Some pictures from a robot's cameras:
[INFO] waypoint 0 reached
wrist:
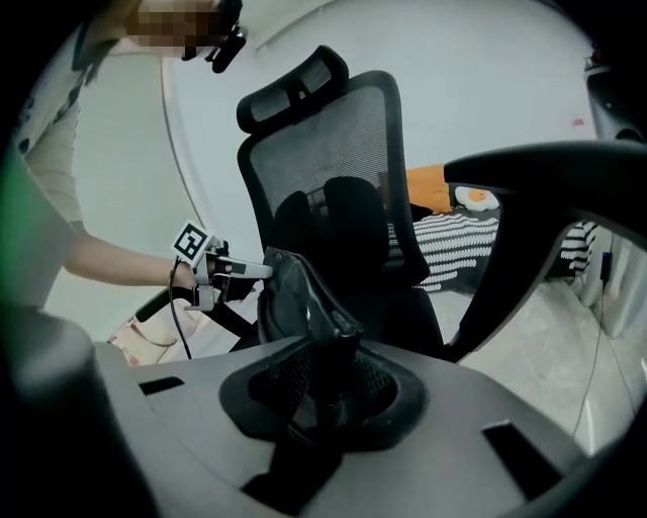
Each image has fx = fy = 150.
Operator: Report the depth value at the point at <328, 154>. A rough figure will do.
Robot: ~0.35 m.
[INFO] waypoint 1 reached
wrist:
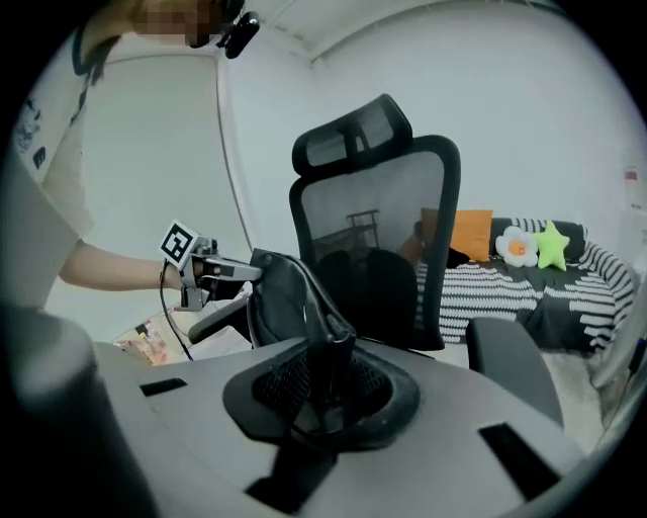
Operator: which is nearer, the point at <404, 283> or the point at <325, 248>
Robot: The point at <404, 283>.
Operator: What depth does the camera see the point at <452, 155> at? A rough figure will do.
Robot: ~0.24 m.
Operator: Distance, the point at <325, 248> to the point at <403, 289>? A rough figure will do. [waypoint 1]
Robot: ~0.27 m.
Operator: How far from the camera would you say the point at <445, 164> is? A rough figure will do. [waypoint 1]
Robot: ~0.26 m.
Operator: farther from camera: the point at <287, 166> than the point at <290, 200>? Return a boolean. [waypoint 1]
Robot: True
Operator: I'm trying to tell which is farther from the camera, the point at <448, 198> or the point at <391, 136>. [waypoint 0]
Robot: The point at <448, 198>.
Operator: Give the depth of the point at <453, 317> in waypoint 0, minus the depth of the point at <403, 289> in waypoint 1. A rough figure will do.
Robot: 0.33 m.
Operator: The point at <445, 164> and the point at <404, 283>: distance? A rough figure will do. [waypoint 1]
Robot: ~0.30 m.
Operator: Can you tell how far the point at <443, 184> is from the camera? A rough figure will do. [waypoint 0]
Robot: ~0.92 m.
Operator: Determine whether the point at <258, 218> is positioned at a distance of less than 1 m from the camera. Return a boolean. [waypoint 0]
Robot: True
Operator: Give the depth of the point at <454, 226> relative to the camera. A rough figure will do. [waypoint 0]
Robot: ~0.72 m.
